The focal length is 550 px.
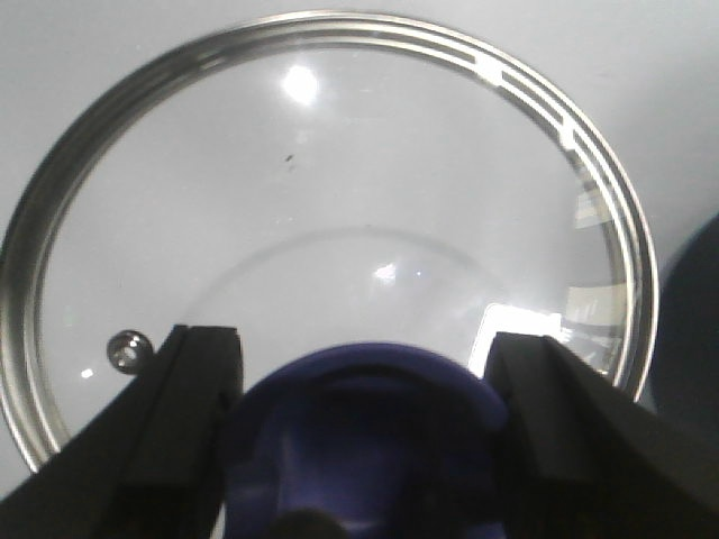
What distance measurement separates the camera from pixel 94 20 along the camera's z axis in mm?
225

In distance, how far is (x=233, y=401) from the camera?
10.3cm

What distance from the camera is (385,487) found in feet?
0.323

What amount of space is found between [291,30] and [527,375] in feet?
0.538

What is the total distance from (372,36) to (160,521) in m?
0.188

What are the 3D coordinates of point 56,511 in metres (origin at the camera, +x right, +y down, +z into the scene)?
(-0.036, 0.031, 0.065)

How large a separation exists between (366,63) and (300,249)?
83 millimetres

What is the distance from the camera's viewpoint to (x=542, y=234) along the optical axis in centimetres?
23.9

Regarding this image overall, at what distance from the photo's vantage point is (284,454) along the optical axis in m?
0.096

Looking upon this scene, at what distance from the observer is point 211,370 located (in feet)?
0.311

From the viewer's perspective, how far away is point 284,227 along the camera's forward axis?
23.9cm

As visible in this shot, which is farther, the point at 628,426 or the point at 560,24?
the point at 560,24

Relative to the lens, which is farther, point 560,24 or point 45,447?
point 560,24

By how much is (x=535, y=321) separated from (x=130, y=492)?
0.667ft

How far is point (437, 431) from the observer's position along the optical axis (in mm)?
97

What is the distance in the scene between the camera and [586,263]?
24.1 centimetres

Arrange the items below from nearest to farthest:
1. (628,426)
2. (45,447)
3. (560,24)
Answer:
(628,426)
(45,447)
(560,24)

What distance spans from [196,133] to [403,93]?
0.088 metres

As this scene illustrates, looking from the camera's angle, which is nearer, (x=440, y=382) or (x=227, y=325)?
(x=440, y=382)

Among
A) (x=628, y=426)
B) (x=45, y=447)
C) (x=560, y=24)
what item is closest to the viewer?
(x=628, y=426)

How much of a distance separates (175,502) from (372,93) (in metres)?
0.186

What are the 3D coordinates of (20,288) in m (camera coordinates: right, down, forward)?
(-0.111, 0.014, 0.181)

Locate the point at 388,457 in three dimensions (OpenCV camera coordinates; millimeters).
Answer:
(5, 38, 98)
